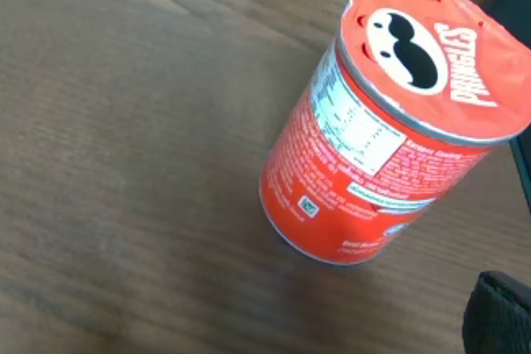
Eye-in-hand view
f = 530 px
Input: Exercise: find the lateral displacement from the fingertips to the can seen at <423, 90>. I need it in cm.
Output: Right 6.4 centimeters.
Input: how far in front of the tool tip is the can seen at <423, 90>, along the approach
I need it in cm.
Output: Approx. 7.9 centimeters.
